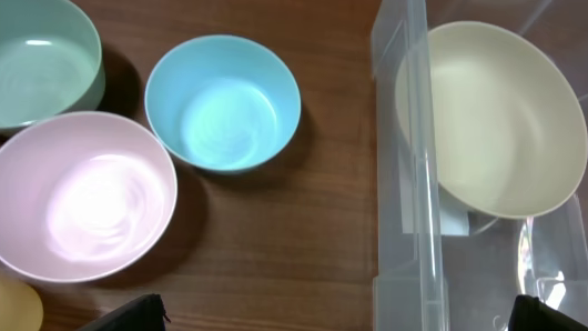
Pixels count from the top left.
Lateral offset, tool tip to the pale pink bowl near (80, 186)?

0.204 meters to the left

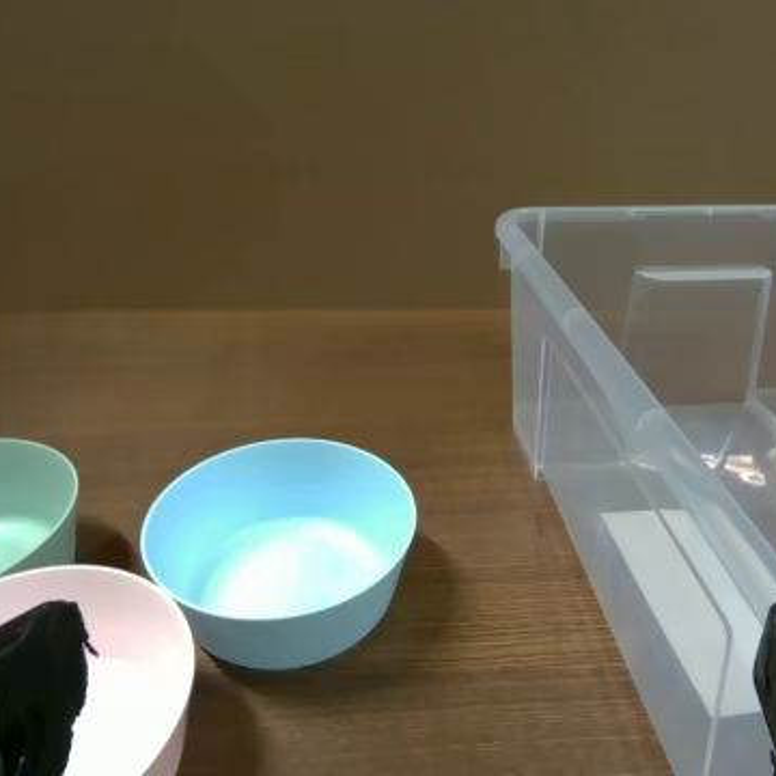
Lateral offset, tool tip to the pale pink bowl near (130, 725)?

0.112 meters to the left

